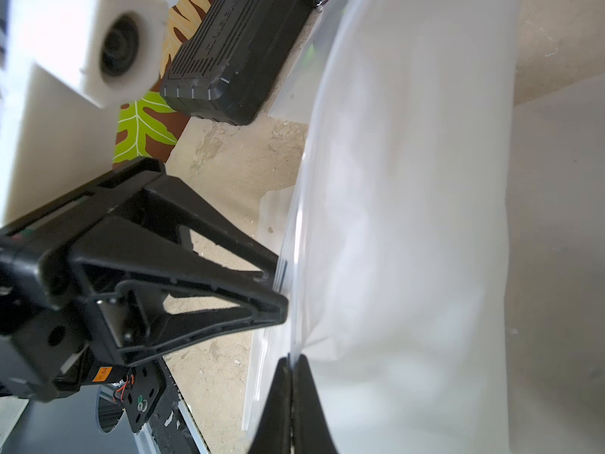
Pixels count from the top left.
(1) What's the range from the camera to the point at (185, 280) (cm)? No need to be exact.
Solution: 9
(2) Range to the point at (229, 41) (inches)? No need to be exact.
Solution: 16
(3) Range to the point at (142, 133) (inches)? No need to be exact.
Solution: 22
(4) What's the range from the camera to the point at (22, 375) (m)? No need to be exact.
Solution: 0.09
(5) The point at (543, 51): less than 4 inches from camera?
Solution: No.
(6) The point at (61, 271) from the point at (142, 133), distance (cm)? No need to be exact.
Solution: 60
